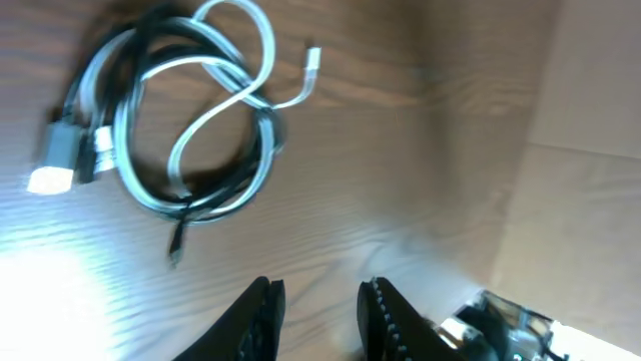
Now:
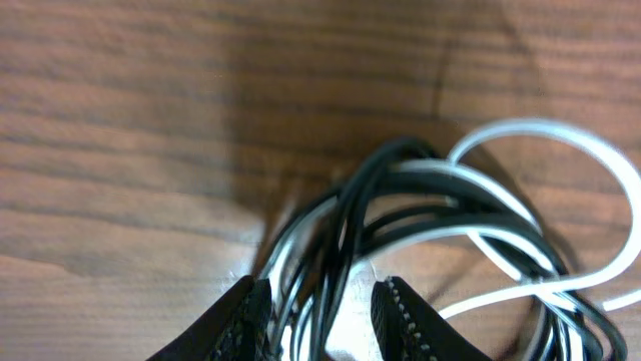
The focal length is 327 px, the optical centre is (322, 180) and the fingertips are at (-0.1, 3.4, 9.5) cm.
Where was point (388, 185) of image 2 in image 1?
[162, 29]
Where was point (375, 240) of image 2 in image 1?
[156, 60]
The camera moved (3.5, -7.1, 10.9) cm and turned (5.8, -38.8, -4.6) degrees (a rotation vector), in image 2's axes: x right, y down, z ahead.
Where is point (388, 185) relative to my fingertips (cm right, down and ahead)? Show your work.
Same point in image 1: (162, 29)
Lens distortion: small
With the camera's turn undone = (162, 29) rotated by (-5.8, 38.8, 4.6) degrees = (407, 75)
Parallax in y = 75 - 185 = -110 px
Pixels from centre = 75 - 180 = -105 px
Depth = (focal length × move down - pixels from centre × move ahead) / parallax = (327 × (-7.1) - (-105) × 10.9) / (-110) = (-2321.7 - (-1144.5)) / (-110) = -1177.2 / (-110) = 10.7 cm
Right of the camera = (x - centre x) × depth / focal length = (388 - 322) × 10.7 / 327 = 2.2 cm
Down from the camera = (y - centre y) × depth / focal length = (185 - 180) × 10.7 / 327 = 0.2 cm
Offset = (right, down, depth) - fingertips = (2.2, 0.2, 10.7) - (-0.1, 3.4, 9.5) = (2.3, -3.2, 1.2) cm
Between the fingers? no
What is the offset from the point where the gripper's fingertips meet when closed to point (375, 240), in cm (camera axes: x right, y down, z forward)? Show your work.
Same point in image 1: (156, 60)
Lens distortion: small
With the camera's turn undone = (156, 60) rotated by (-5.8, 38.8, 4.6) degrees = (400, 102)
Parallax in y = 102 - 240 = -138 px
Pixels from centre = 102 - 180 = -78 px
Depth = (focal length × move down - pixels from centre × move ahead) / parallax = (327 × (-7.1) - (-78) × 10.9) / (-138) = (-2321.7 - (-850.2)) / (-138) = -1471.5 / (-138) = 10.7 cm
Right of the camera = (x - centre x) × depth / focal length = (375 - 322) × 10.7 / 327 = 1.7 cm
Down from the camera = (y - centre y) × depth / focal length = (240 - 180) × 10.7 / 327 = 2.0 cm
Offset = (right, down, depth) - fingertips = (1.7, 2.0, 10.7) - (-0.1, 3.4, 9.5) = (1.8, -1.4, 1.2) cm
Between the fingers? no
